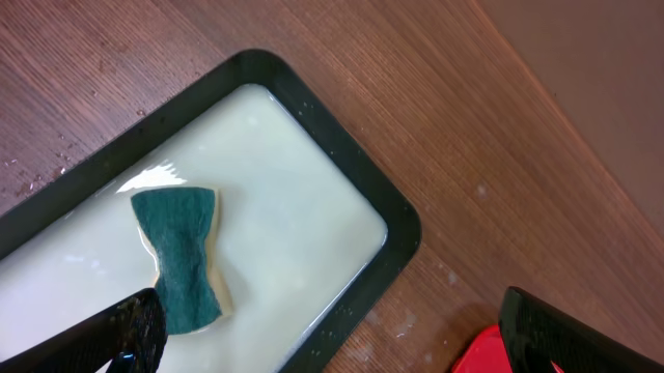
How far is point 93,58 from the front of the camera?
0.234m

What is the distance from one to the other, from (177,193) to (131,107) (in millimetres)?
84

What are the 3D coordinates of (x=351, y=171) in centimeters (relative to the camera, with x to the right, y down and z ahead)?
(1.5, -1.3, 26.6)

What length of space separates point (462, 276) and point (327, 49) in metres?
0.237

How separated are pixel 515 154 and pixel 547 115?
74mm

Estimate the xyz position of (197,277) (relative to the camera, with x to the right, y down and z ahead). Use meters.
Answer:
(-0.082, 0.054, 0.203)

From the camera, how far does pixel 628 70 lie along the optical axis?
1.009 feet

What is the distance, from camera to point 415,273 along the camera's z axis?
0.288 metres

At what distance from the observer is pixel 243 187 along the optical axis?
249 millimetres

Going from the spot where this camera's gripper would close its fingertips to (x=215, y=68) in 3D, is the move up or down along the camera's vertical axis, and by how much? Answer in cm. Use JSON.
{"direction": "up", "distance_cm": 11.1}

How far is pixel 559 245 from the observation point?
13.76 inches

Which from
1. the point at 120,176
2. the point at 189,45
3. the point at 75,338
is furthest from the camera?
the point at 189,45

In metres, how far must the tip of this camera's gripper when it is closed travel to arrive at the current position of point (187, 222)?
0.142

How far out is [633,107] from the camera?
0.325 meters

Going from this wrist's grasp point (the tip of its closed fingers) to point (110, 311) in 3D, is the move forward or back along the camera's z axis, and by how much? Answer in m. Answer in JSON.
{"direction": "back", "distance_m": 0.018}

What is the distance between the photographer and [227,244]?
0.240 metres

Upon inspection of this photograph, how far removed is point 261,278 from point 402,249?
0.106 meters

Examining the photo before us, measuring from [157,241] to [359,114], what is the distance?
18.8 centimetres

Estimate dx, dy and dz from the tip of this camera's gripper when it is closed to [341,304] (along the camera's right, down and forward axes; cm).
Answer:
(0.8, 5.5, 16.1)

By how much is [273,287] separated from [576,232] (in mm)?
328

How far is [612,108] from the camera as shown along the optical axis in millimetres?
338

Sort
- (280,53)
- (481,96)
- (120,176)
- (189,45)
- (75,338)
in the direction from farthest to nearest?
1. (481,96)
2. (280,53)
3. (189,45)
4. (120,176)
5. (75,338)

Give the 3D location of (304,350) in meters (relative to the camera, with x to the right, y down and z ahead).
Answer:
(-0.020, 0.118, 0.243)

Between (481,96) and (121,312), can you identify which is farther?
(481,96)

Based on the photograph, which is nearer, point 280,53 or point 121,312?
point 121,312

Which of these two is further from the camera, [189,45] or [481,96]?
[481,96]

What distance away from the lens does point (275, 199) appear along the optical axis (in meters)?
0.256
